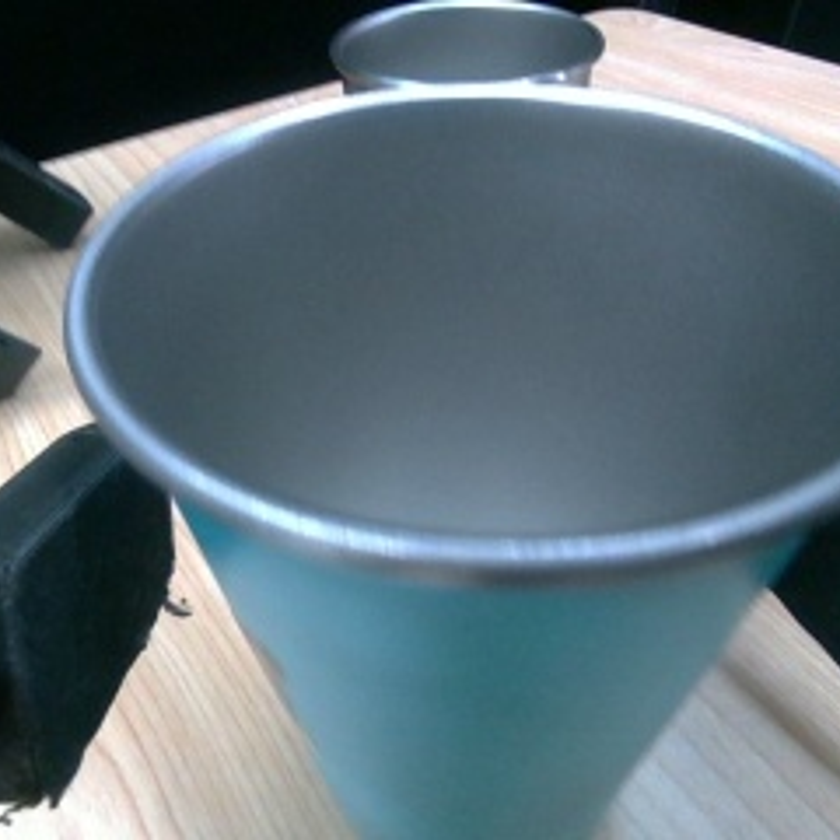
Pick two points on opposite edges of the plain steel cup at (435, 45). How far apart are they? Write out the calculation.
Real span: about 8.0 cm
Opposite edges: (330, 49), (603, 40)
Span in pixels = sqrt((603 - 330)^2 + (49 - 40)^2) = 273 px
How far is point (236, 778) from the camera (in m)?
0.15
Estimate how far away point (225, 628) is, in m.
0.18
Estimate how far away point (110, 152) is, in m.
0.39
